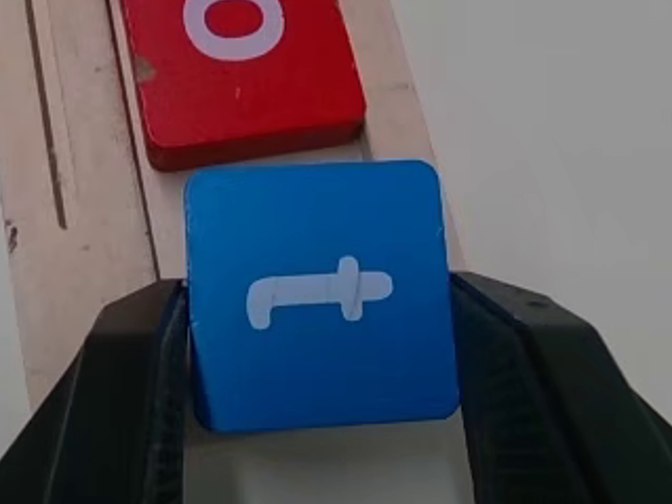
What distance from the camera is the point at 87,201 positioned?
107 mm

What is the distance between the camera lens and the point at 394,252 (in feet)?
0.314

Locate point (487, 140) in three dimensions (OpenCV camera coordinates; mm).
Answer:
(23, -17, 129)

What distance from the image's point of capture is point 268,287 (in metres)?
0.092

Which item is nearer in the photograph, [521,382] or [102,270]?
[521,382]

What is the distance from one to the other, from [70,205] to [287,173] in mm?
32

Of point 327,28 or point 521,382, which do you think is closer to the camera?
point 521,382

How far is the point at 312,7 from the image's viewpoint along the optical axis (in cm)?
11.3

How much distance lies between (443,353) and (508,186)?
41mm

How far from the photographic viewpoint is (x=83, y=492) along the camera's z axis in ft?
0.205

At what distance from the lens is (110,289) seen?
0.345ft

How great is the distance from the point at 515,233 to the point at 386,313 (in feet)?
0.127

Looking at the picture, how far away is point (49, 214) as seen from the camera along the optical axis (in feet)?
0.347

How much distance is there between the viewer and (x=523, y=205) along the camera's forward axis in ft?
0.417

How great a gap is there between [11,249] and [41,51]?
2.9 cm

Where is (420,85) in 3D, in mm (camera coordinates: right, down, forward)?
(13, -25, 128)

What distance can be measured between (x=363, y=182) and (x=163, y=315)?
28mm

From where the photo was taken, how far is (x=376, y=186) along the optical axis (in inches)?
3.82

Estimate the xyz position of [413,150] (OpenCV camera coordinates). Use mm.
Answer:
(11, -14, 118)
